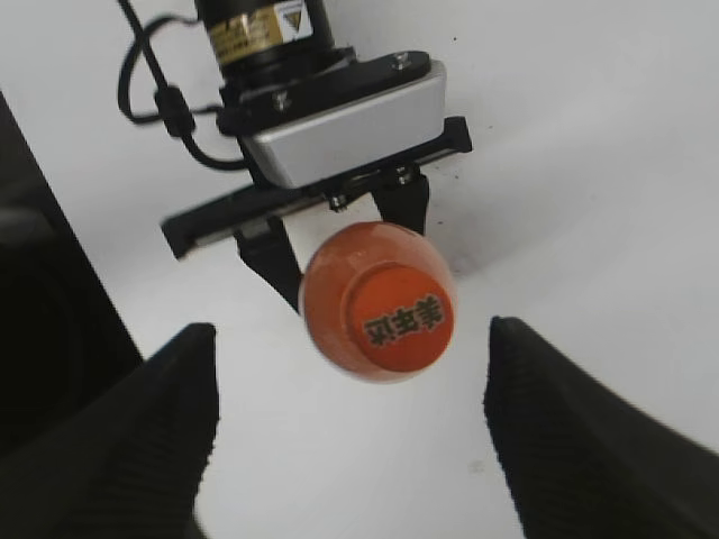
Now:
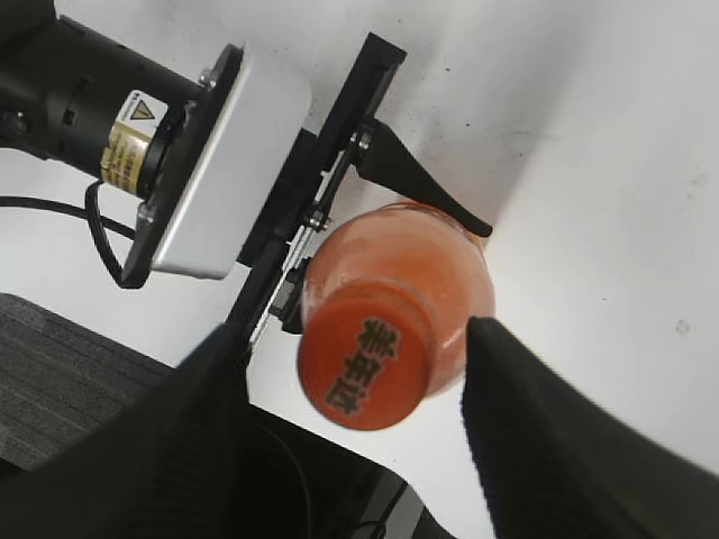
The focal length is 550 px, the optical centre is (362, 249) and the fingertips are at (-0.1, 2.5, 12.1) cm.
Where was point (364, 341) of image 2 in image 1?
[419, 306]
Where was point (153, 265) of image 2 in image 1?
[256, 137]
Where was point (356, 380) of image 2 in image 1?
[396, 326]
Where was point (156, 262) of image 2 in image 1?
[261, 138]
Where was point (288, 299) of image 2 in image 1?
[257, 235]
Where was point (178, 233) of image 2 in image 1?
[295, 134]
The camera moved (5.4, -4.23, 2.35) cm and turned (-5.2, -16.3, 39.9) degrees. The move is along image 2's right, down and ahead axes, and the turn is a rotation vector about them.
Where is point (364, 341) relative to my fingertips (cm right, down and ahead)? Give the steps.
Same point in image 1: (419, 306)
Lens distortion: small
Corrected for the turn = (419, 306) rotated by (5.2, 16.3, -39.9) degrees = (582, 153)
Parallax in x = 582 - 364 = 218 px
Pixels from centre = 582 - 362 = 220 px
Depth = (focal length * move right - pixels from centre * move ahead) / parallax = (550 * 5.4 - 220 * 2.35) / 218 = (2970 - 517) / 218 = 2453 / 218 = 11.3 cm
Right of the camera = (x - centre x) * depth / focal length = (364 - 362) * 11.3 / 550 = 0.0 cm
Down from the camera = (y - centre y) * depth / focal length = (341 - 249) * 11.3 / 550 = 1.9 cm
From the fingertips = (right, down, depth) - fingertips = (0.0, 1.9, 11.3) - (-0.1, 2.5, 12.1) = (0.1, -0.6, -0.8) cm
Between the fingers? yes
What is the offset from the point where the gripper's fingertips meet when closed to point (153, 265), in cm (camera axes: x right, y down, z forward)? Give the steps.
Same point in image 1: (256, 137)
Lens distortion: small
Corrected for the turn = (256, 137) rotated by (5.2, 16.3, -39.9) degrees = (338, 134)
Parallax in x = 338 - 153 = 185 px
Pixels from centre = 338 - 362 = -24 px
Depth = (focal length * move right - pixels from centre * move ahead) / parallax = (550 * 5.4 - (-24) * 2.35) / 185 = (2970 - (-56.4)) / 185 = 3026.4 / 185 = 16.4 cm
Right of the camera = (x - centre x) * depth / focal length = (153 - 362) * 16.4 / 550 = -6.2 cm
Down from the camera = (y - centre y) * depth / focal length = (265 - 249) * 16.4 / 550 = 0.5 cm
From the fingertips = (right, down, depth) - fingertips = (-6.2, 0.5, 16.4) - (-0.1, 2.5, 12.1) = (-6.1, -2.0, 4.3) cm
Between the fingers? no
